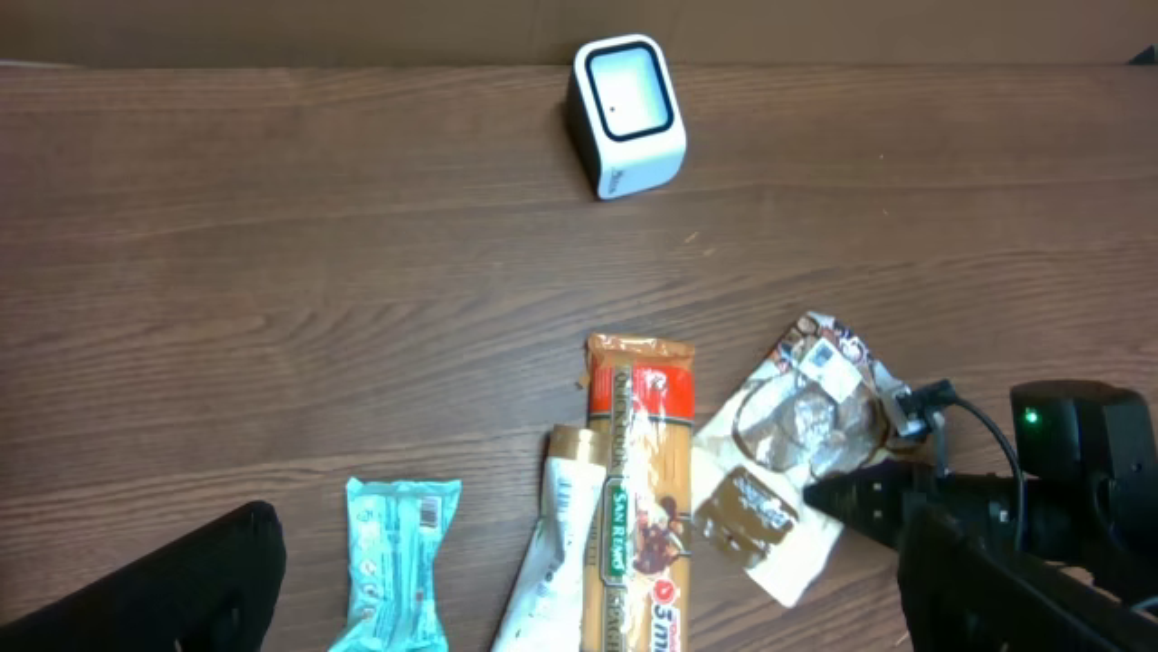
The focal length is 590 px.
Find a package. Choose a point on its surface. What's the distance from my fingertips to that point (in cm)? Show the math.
Where the fingertips would meet: at (575, 536), depth ≈ 9.5 cm
Package: at (637, 573), depth ≈ 44.8 cm
Ahead = object depth − fingertip depth = 44.8 − 9.5 = 35.3 cm
Right of the fingertips ≈ 4.4 cm
Down from the fingertips ≈ 15.3 cm
Distance = √(ahead² + right² + down²) = √(35.3² + 4.4² + 15.3²) = 38.7 cm
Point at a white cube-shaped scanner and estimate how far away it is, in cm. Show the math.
Position in the image: (625, 124)
Opposite edges: (601, 40), (644, 189)
Size in pixels = √((644 − 601)² + (189 − 40)²) = 155 px
Actual size ≈ 14.0 cm
Distance from the camera = focal length × actual size / size in pixels = 590 × 14.0 / 155 = 53.3 cm
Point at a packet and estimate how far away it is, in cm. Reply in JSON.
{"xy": [802, 428], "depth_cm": 53.1}
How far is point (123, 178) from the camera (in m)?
0.507
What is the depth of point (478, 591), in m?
0.455
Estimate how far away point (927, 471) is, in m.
0.441
